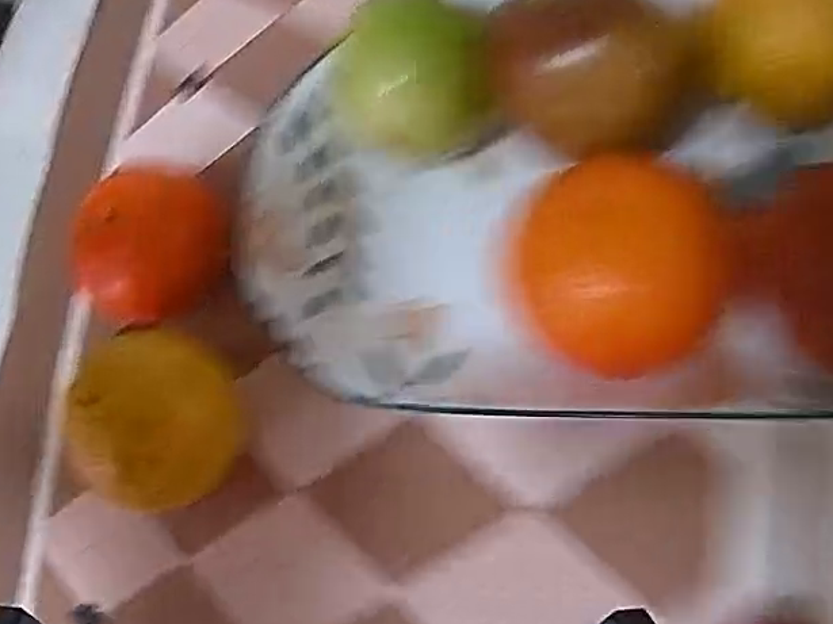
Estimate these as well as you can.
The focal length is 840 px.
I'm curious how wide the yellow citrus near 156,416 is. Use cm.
5.9 cm.
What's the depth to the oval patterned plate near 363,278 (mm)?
283 mm.
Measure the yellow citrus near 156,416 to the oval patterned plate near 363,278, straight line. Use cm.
8.5 cm.
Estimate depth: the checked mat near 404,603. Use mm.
258 mm.
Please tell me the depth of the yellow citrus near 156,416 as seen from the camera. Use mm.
257 mm.
